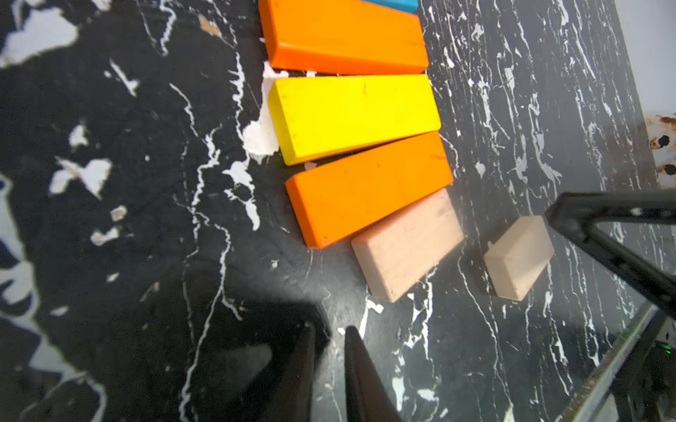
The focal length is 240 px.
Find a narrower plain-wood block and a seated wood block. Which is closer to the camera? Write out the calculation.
Narrower plain-wood block: pixel (400, 248), depth ≈ 10.6 cm
Seated wood block: pixel (517, 258), depth ≈ 14.9 cm
Comparison: 10.6 < 14.9
Answer: narrower plain-wood block
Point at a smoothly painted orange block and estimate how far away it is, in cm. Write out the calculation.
Pixel: (355, 189)
Endpoints: (359, 152), (382, 217)
Size in the image = sqrt((382 - 359)^2 + (217 - 152)^2) = 69 px
Physical size ≈ 2.8 cm
Depth = focal length * physical size / size in the image = 240 * 2.8 / 69 = 9.7 cm
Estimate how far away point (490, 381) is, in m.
0.146
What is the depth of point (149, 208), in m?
0.080
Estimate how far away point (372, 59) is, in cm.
11.4
